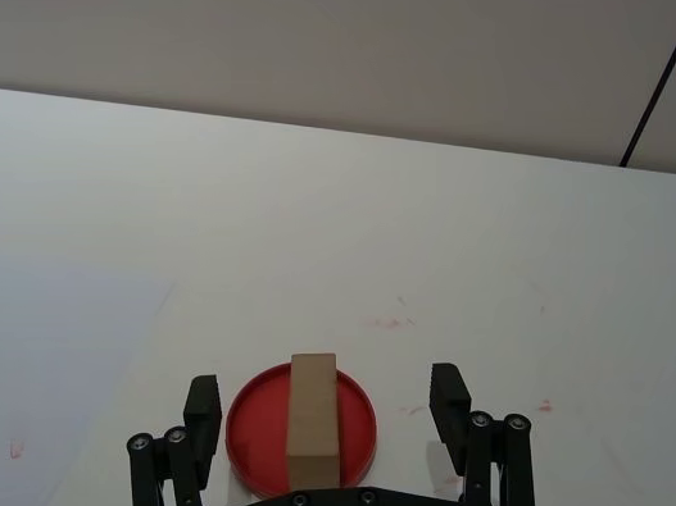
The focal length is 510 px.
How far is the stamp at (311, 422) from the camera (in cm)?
17.7
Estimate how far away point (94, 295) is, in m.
0.279
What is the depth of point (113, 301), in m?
0.275
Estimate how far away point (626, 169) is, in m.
0.362
